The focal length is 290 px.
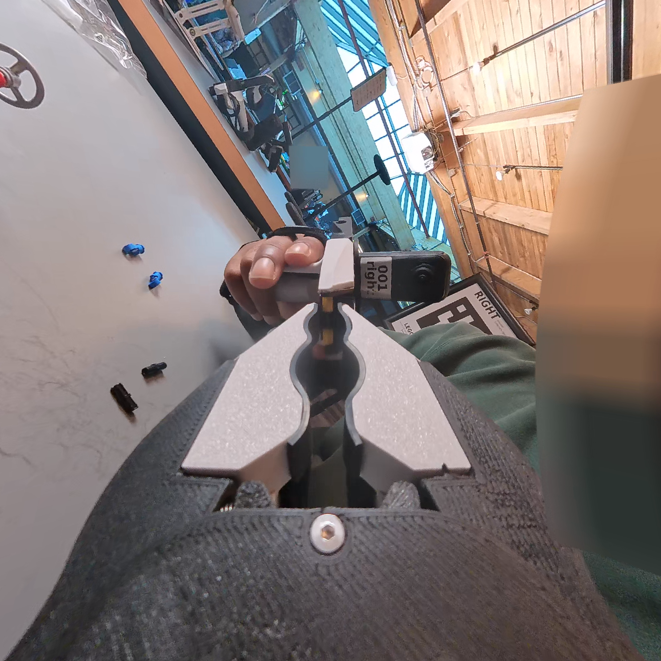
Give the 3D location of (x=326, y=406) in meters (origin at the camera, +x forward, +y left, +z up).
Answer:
(0.796, 0.008, -0.210)

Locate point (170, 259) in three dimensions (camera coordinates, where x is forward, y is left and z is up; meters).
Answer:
(0.269, 0.145, 0.065)

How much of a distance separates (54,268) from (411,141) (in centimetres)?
512.3

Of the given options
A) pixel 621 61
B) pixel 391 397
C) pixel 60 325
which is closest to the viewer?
pixel 391 397

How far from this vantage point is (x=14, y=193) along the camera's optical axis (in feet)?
0.522

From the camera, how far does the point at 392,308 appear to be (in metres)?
1.263

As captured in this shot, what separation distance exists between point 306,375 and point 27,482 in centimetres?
10.6

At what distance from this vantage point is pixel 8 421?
0.352 feet

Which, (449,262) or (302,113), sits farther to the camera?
(302,113)

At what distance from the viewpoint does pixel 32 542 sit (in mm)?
97

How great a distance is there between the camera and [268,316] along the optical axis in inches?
9.19

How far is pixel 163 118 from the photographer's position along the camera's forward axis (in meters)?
0.471

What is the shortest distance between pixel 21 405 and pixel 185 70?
0.628m

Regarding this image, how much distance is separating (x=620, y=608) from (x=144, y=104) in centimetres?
70.3

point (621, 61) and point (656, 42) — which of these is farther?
point (656, 42)

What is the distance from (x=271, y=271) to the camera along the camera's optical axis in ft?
0.519

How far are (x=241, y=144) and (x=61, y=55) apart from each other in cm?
47.5

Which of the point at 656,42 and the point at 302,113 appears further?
the point at 302,113

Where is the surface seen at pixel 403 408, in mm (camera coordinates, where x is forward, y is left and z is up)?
(79, -20, -21)

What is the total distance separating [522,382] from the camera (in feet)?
1.024

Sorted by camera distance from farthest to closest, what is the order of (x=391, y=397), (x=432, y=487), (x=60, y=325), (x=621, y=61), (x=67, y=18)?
(x=621, y=61) > (x=67, y=18) > (x=60, y=325) > (x=391, y=397) > (x=432, y=487)

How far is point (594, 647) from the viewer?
0.131ft

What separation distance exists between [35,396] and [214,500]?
11.5cm
